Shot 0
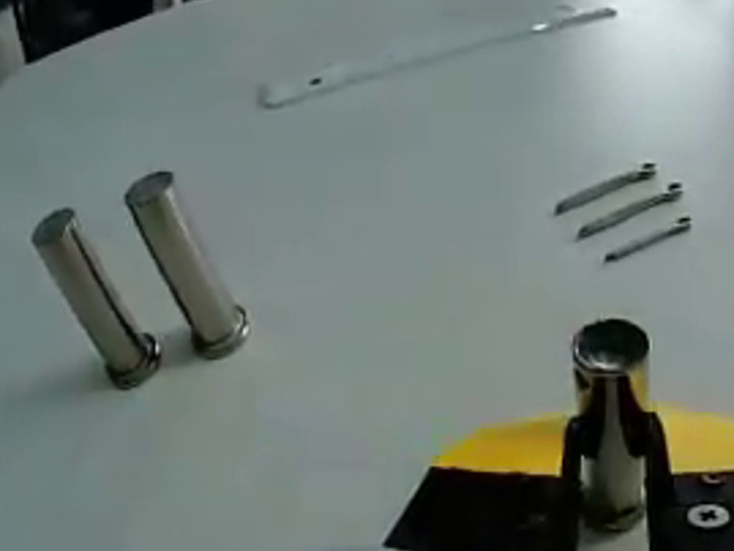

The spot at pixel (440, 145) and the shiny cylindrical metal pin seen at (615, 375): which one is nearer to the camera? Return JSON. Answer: {"estimate": "shiny cylindrical metal pin seen at (615, 375)"}
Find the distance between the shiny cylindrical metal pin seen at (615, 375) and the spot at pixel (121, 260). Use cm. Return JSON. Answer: {"estimate_cm": 25.5}
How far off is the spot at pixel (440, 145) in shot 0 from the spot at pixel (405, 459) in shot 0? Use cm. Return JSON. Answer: {"estimate_cm": 18.0}
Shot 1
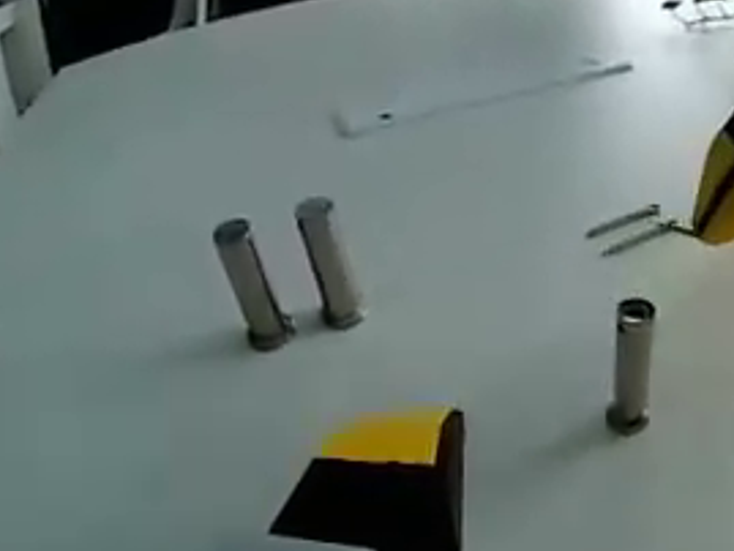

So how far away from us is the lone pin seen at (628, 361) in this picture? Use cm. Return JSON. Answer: {"estimate_cm": 18.8}
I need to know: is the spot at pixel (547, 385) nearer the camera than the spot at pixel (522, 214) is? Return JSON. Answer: {"estimate": true}
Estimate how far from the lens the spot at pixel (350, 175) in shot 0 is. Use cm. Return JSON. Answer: {"estimate_cm": 28.9}
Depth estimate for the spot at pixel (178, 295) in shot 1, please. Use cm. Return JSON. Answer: {"estimate_cm": 34.6}
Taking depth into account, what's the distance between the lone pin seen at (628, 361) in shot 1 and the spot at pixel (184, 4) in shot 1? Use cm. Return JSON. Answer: {"estimate_cm": 429.8}
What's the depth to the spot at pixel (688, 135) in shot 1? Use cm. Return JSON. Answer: {"estimate_cm": 37.9}
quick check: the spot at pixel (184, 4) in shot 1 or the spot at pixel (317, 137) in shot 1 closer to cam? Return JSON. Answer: {"estimate": "spot at pixel (317, 137) in shot 1"}
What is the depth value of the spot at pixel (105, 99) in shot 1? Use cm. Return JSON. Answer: {"estimate_cm": 69.5}
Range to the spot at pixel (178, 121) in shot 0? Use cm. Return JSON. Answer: {"estimate_cm": 41.1}
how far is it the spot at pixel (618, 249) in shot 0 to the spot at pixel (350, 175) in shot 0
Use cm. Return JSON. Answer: {"estimate_cm": 14.1}
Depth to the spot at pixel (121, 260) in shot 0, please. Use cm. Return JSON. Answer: {"estimate_cm": 28.0}
